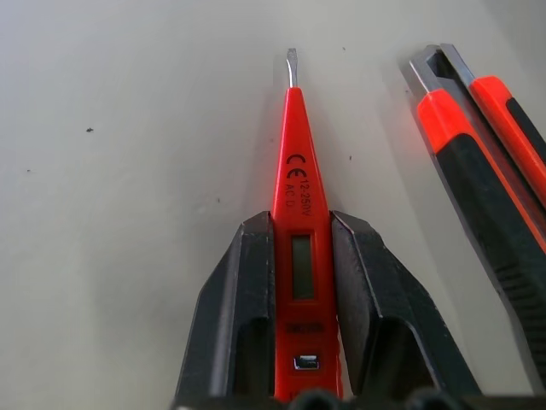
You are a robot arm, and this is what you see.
The 3D distance between the point at (83,154) and the point at (191,148) comes to 33 millimeters.
Of the point at (245,294) and the point at (191,148), the one nearer the lens is the point at (245,294).
From the viewpoint of this photo, the point at (475,180) is 96 millimeters away.
Seen from the camera, the point at (470,117) lies at a depth of 114 millimeters.
Measured from the camera, the point at (212,67) is 116 millimeters away.
